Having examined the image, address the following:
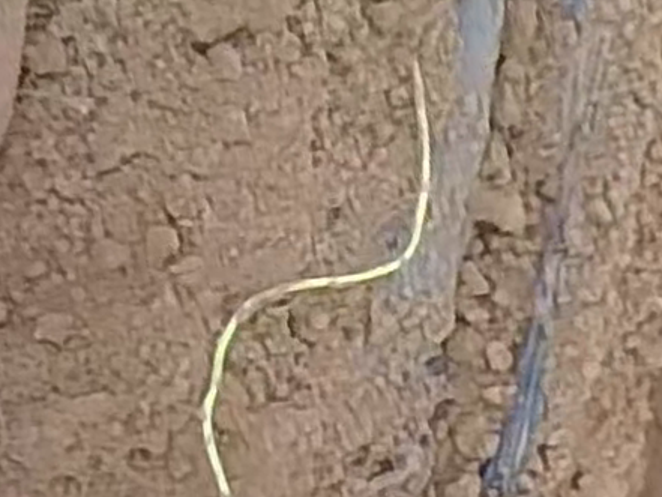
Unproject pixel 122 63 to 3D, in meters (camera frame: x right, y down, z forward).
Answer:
(-0.120, -0.107, 0.620)

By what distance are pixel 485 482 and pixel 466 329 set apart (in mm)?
102

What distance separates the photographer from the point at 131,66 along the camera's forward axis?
0.623 metres

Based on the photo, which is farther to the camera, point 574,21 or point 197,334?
point 574,21

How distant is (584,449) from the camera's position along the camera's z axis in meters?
0.728

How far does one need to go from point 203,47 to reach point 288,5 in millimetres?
59

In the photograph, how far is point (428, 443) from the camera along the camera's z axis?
2.394 ft

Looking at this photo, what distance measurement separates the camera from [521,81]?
2.500 ft

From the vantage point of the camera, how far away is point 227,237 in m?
0.649

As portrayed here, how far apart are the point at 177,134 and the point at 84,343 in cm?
13.7

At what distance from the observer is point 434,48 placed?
27.88 inches

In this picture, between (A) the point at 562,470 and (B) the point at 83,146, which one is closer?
(B) the point at 83,146

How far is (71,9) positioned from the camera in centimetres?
60.3

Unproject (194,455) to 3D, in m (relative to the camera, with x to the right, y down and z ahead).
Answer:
(-0.079, 0.120, 0.619)

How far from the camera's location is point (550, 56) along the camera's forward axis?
2.498ft

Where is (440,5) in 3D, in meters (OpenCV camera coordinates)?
(0.067, -0.152, 0.710)

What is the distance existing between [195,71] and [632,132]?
0.281 meters

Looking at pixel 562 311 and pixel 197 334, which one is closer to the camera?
pixel 197 334

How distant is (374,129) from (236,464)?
22.7 centimetres

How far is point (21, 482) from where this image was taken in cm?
60.6

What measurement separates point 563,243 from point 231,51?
0.812 ft
